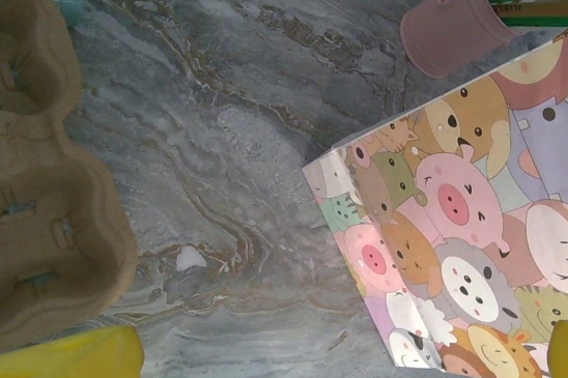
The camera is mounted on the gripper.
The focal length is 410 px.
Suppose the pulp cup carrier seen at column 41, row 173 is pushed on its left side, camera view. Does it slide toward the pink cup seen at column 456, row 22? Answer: yes
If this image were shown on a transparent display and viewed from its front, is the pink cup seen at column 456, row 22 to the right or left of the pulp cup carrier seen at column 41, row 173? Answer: right
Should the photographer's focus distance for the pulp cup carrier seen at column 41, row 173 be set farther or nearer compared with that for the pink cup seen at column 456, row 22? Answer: nearer
